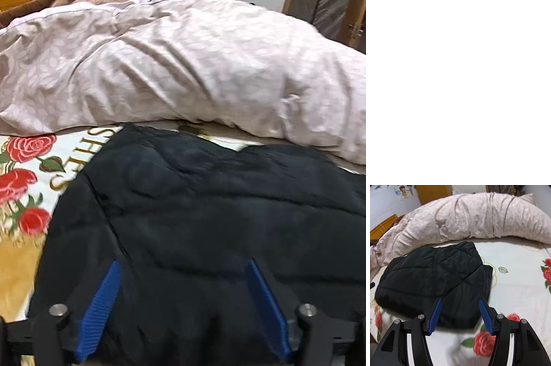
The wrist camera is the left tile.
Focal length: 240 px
less depth (the point at column 342, row 205 vs the point at column 343, row 353) ... point at column 343, row 353
distance from camera to the black padded jacket at column 225, row 227 (centimetres) ... 19
range to the point at column 144, row 98 (centimetres) ... 43
measured depth of the point at column 25, row 161 (centimetres) ... 36
